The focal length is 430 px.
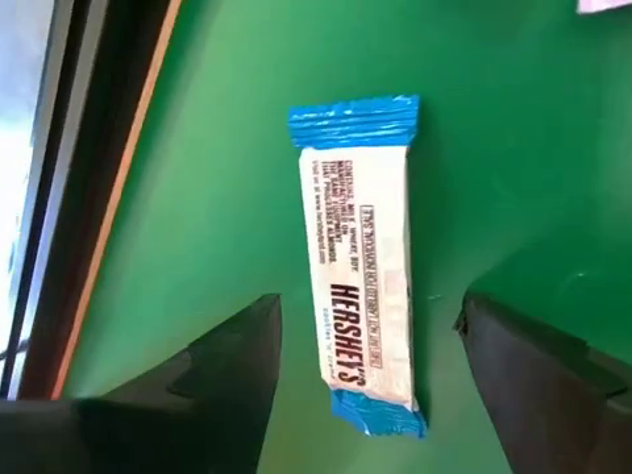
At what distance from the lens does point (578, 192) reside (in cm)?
8.3

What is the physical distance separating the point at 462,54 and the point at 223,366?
0.250ft

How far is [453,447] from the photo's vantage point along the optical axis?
0.367ft

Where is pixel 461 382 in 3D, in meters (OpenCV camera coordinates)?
(0.037, 0.037, 0.106)

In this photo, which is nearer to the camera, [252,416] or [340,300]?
[252,416]

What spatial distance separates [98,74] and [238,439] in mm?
118

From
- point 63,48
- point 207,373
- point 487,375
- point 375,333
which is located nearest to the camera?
point 207,373

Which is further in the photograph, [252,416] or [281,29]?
[281,29]

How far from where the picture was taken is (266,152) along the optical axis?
11.8cm

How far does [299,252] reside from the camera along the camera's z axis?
12.1 centimetres

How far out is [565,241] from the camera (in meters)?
0.086

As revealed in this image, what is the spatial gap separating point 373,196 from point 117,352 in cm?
13.5

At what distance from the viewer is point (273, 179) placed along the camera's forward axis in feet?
0.389

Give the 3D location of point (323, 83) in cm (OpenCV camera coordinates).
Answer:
(0.2, -3.8, 10.4)

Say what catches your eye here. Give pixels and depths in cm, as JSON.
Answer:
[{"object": "white-with-blue candy bar", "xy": [358, 258], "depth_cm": 10.6}]

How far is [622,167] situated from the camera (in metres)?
0.078

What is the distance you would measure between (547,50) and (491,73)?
0.011 meters

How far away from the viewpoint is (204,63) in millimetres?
120
